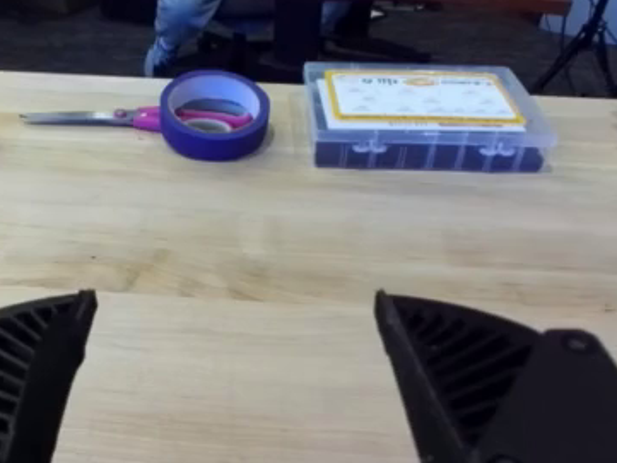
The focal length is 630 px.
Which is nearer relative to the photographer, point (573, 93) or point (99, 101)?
point (99, 101)

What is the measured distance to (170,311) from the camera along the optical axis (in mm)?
386

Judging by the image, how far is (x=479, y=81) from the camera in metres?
0.596

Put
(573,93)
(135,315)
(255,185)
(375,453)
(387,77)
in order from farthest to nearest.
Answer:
(573,93) → (387,77) → (255,185) → (135,315) → (375,453)

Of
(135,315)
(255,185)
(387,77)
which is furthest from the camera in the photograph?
(387,77)

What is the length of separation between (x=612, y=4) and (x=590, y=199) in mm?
2771

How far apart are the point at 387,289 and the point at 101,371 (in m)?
0.190

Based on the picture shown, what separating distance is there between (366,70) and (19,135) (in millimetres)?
322

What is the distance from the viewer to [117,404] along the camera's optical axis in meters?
0.328

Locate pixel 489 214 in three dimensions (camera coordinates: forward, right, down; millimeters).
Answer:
(499, 136, -13)

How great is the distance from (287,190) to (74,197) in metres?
0.168

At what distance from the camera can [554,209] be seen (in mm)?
513

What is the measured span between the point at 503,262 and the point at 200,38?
2450 mm

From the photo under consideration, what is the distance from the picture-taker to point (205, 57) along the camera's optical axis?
2680 mm

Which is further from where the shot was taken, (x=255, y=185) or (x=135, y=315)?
(x=255, y=185)

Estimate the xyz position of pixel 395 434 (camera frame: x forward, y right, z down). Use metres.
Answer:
(0.336, 0.045, 0.108)

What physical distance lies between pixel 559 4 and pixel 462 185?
0.973m

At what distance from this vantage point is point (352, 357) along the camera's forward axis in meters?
0.373

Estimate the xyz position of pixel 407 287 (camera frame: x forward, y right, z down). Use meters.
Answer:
(0.425, 0.064, 0.038)

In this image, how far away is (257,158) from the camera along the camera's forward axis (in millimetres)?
535

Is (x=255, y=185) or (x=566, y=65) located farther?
(x=566, y=65)

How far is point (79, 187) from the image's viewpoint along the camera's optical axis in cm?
47.9

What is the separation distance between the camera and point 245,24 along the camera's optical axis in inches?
94.25
